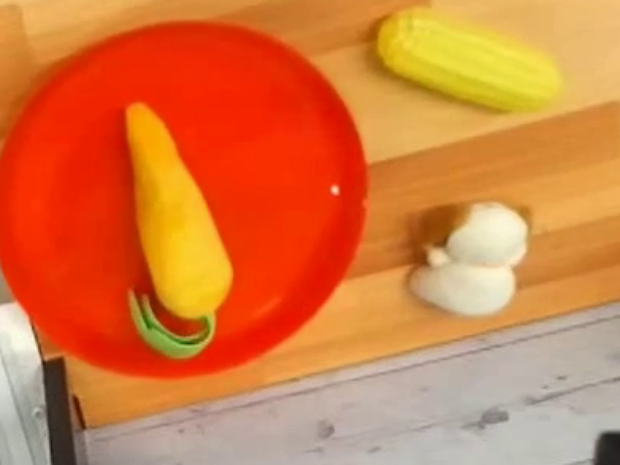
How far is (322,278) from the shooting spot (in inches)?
22.90

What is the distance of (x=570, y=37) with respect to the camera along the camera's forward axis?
606mm

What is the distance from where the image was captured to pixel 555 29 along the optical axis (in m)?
0.603

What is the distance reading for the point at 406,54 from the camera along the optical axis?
564 mm

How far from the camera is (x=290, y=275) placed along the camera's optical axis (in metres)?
0.590

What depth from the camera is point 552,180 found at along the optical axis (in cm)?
63.0

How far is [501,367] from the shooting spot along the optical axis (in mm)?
625

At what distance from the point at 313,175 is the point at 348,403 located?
0.406 ft

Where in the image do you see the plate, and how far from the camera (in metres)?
(287, 176), 0.581 metres

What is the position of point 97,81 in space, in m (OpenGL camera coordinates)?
(-0.100, 0.071, -0.549)

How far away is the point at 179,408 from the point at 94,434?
50mm

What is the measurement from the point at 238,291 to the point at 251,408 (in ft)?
0.245

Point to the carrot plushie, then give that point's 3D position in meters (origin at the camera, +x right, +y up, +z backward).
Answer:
(176, 215), at (-0.062, 0.008, -0.542)

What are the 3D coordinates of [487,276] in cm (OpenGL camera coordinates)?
(8.5, -2.3, -60.5)

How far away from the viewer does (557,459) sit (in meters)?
0.553

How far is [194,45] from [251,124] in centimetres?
4.7
